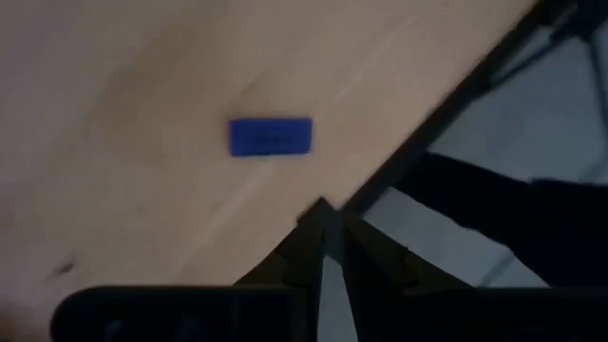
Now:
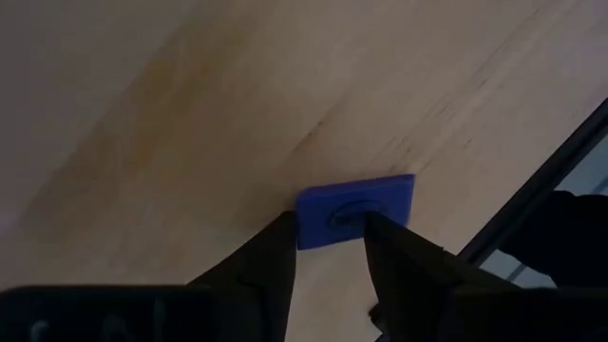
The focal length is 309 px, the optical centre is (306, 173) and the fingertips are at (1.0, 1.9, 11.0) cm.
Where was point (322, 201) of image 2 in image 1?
[249, 128]
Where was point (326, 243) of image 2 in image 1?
[251, 154]
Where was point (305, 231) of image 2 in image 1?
[236, 143]
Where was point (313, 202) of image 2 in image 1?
[242, 128]
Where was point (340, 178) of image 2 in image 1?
[261, 114]
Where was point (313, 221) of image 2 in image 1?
[243, 139]
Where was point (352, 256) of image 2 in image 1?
[280, 171]
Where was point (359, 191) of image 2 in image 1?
[274, 124]
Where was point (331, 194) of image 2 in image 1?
[255, 122]
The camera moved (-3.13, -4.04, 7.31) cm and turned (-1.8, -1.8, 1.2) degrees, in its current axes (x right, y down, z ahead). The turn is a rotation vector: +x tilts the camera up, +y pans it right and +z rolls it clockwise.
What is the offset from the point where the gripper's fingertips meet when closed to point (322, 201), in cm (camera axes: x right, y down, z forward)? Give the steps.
In image 1: (249, 128)
Lens distortion: small
With the camera's turn undone = (249, 128) rotated by (1.8, 1.8, -1.2) degrees = (258, 119)
Disparity in y = 119 − 201 = -82 px
Pixels from centre = 119 − 173 = -54 px
Depth = (focal length × move down − pixels from centre × move ahead) ÷ disparity = (309 × (-4.04) − (-54) × 7.31) ÷ (-82) = (-1248.36 − (-394.74)) ÷ (-82) = -853.62 ÷ (-82) = 10.4 cm
Right of the camera = (x − centre x) × depth ÷ focal length = (322 − 306) × 10.4 ÷ 309 = 0.5 cm
Down from the camera = (y − centre y) × depth ÷ focal length = (201 − 173) × 10.4 ÷ 309 = 0.9 cm
Offset = (right, down, depth) − fingertips = (0.5, 0.9, 10.4) − (1.0, 1.9, 11.0) = (-0.5, -1.0, -0.6) cm
Between the fingers? maybe
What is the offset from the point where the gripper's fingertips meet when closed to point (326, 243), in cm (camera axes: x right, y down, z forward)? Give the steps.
In image 1: (251, 154)
Lens distortion: small
With the camera's turn undone = (251, 154) rotated by (1.8, 1.8, -1.2) degrees = (260, 145)
Disparity in y = 145 − 243 = -98 px
Pixels from centre = 145 − 173 = -28 px
Depth = (focal length × move down − pixels from centre × move ahead) ÷ disparity = (309 × (-4.04) − (-28) × 7.31) ÷ (-98) = (-1248.36 − (-204.68)) ÷ (-98) = -1043.68 ÷ (-98) = 10.6 cm
Right of the camera = (x − centre x) × depth ÷ focal length = (326 − 306) × 10.6 ÷ 309 = 0.7 cm
Down from the camera = (y − centre y) × depth ÷ focal length = (243 − 173) × 10.6 ÷ 309 = 2.4 cm
Offset = (right, down, depth) − fingertips = (0.7, 2.4, 10.6) − (1.0, 1.9, 11.0) = (-0.3, 0.5, -0.4) cm
Between the fingers? yes
